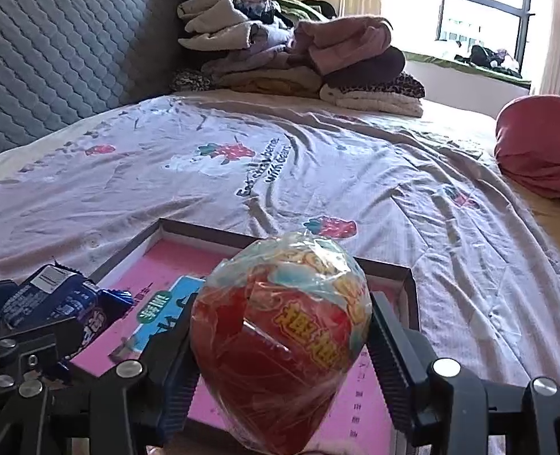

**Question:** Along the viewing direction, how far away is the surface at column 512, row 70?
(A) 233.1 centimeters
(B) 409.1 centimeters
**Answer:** (A)

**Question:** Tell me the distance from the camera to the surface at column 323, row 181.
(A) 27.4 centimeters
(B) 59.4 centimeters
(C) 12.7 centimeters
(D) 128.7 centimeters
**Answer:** (B)

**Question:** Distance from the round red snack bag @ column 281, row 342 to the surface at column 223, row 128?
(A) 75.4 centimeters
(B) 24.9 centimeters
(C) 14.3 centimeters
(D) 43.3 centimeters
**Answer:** (A)

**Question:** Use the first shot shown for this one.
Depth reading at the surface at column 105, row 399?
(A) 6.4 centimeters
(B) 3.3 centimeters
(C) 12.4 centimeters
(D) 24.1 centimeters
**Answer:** (A)

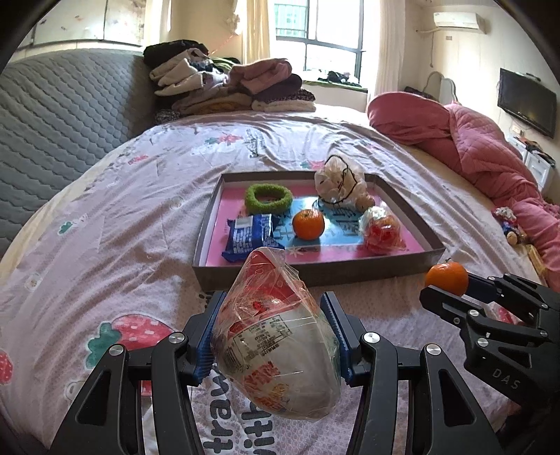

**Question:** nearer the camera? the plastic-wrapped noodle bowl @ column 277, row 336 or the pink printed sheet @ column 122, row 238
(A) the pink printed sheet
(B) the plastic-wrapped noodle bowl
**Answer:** (B)

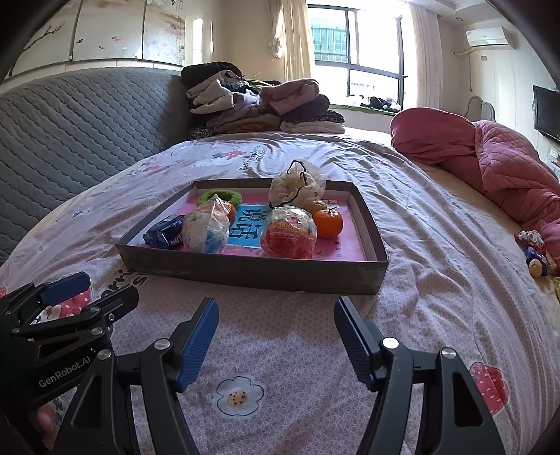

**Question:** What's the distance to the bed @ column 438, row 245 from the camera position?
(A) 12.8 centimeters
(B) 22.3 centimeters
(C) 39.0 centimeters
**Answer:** (B)

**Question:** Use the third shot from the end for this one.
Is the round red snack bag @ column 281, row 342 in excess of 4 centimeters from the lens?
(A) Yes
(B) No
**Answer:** (A)

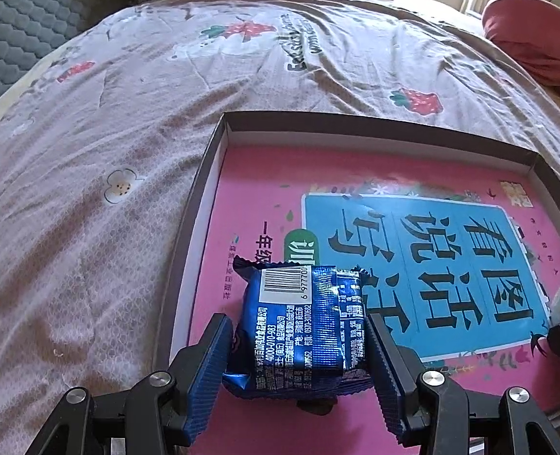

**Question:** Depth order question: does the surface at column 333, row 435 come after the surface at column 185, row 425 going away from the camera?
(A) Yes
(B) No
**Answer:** (A)

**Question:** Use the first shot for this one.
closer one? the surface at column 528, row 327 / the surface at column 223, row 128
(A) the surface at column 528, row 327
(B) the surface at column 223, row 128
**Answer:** (A)

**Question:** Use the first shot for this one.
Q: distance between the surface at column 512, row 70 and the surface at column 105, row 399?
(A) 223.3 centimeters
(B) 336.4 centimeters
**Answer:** (B)

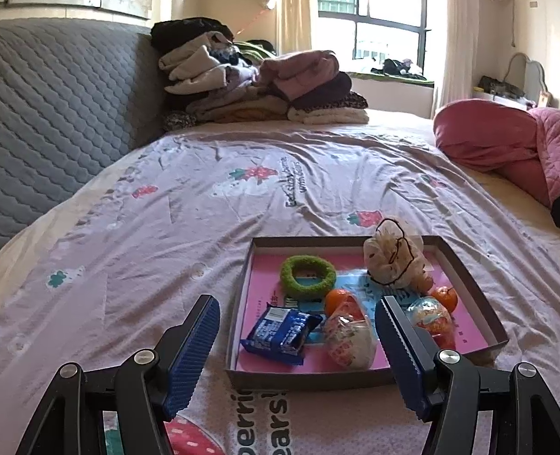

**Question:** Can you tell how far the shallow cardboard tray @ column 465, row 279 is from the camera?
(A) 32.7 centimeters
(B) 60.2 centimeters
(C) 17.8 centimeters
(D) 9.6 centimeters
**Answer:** (A)

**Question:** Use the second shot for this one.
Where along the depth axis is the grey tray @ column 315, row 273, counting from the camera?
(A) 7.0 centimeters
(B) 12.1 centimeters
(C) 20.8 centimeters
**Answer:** (C)

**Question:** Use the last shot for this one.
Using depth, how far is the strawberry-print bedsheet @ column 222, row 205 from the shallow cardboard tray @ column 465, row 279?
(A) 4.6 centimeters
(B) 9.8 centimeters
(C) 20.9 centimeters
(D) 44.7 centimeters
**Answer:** (D)

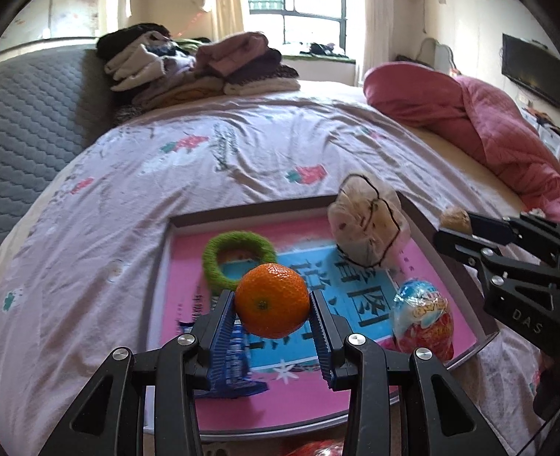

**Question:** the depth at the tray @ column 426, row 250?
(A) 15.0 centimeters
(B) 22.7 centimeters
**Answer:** (B)

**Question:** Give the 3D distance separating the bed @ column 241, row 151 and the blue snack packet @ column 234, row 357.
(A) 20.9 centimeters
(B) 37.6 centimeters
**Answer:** (B)

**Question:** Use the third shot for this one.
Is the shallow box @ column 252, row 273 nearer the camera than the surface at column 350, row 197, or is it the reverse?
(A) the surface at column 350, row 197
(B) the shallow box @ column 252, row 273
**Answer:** (B)

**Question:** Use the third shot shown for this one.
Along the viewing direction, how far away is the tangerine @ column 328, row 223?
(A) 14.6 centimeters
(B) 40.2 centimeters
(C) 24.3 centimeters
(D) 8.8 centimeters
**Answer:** (C)

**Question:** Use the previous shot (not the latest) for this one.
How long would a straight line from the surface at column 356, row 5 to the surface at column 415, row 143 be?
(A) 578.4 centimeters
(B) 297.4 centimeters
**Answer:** (B)

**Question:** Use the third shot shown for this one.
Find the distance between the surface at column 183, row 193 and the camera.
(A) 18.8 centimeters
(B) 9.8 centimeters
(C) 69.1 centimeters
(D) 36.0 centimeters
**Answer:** (D)

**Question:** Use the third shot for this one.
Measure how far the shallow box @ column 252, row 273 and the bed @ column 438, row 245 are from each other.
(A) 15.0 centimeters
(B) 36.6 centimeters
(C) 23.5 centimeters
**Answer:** (C)

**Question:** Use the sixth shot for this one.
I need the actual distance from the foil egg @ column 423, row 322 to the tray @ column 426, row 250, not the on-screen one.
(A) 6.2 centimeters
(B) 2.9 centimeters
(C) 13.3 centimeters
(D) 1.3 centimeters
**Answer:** (C)

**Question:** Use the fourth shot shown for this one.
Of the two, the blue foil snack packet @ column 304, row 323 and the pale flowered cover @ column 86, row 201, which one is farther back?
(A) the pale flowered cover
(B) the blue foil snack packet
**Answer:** (A)

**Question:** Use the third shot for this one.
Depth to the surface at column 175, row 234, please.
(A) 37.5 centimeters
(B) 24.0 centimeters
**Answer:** (B)

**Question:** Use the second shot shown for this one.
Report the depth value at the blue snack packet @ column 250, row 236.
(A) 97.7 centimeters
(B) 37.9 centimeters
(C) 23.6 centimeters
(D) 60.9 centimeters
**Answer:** (C)

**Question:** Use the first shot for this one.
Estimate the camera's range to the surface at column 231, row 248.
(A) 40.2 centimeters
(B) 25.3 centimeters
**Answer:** (A)

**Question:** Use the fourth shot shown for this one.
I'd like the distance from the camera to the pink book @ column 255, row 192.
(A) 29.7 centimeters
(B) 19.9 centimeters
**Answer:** (B)

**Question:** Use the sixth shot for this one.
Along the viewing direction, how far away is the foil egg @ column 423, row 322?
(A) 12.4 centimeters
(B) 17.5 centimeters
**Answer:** (A)

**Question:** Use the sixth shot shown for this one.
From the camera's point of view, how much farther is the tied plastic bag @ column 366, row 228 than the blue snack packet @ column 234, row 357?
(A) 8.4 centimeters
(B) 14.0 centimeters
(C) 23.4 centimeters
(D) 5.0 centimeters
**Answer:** (A)

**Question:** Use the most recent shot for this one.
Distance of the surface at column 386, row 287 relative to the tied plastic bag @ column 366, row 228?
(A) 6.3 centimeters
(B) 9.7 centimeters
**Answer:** (A)

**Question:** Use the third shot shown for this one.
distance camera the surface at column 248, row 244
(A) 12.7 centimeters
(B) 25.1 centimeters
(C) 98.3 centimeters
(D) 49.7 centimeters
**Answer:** (B)

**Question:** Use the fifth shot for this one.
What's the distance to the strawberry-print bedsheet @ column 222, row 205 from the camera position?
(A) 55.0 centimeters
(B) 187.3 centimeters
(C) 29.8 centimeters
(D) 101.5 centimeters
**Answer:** (A)

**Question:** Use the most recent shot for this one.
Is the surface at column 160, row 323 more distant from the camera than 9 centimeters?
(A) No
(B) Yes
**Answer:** (B)

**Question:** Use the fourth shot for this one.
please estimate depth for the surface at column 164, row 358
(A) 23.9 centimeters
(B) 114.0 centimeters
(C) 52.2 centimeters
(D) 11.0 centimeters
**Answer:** (D)

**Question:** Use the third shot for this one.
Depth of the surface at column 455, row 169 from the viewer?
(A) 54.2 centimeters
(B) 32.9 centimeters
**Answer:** (A)

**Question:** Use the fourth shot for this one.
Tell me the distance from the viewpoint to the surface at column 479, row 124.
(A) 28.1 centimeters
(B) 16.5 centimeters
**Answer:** (A)

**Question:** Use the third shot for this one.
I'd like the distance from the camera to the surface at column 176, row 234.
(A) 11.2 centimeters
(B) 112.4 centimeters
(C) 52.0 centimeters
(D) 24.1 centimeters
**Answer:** (D)

